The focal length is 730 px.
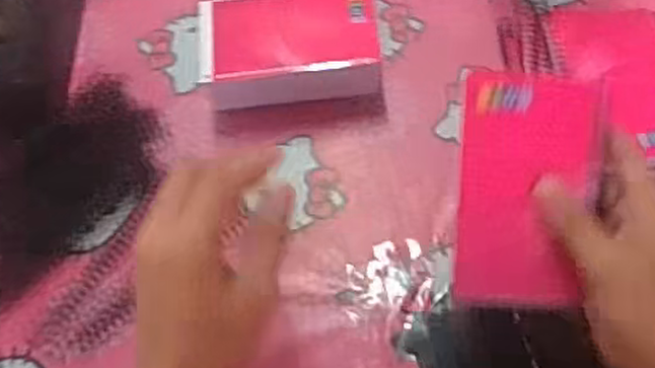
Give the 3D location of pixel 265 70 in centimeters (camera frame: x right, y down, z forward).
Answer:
(-4.8, -8.9, 57.7)

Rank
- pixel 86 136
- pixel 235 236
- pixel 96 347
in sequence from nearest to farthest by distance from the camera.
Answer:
pixel 235 236 → pixel 96 347 → pixel 86 136

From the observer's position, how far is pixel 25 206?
0.587 metres

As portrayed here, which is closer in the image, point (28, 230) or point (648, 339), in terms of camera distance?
point (648, 339)

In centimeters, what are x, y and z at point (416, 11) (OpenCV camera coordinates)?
(8.0, -15.6, 65.3)

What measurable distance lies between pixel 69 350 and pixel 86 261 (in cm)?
6.6

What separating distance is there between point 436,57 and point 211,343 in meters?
0.350

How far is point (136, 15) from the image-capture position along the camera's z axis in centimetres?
67.4

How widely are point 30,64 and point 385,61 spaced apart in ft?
0.952

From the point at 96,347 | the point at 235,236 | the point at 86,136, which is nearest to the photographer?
the point at 235,236

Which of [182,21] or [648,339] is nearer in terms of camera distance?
[648,339]

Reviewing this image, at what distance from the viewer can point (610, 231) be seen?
400mm

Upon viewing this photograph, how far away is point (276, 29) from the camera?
1.939 ft

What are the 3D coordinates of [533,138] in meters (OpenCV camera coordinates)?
(0.119, -0.026, 0.413)

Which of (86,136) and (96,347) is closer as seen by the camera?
(96,347)

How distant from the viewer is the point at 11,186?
593 millimetres

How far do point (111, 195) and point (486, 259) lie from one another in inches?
12.50

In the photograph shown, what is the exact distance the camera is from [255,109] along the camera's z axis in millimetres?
615

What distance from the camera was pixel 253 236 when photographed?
1.289ft

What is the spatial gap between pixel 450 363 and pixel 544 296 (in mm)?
130

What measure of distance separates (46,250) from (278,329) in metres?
0.189

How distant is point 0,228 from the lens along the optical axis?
580mm

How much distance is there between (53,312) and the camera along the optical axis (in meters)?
0.557
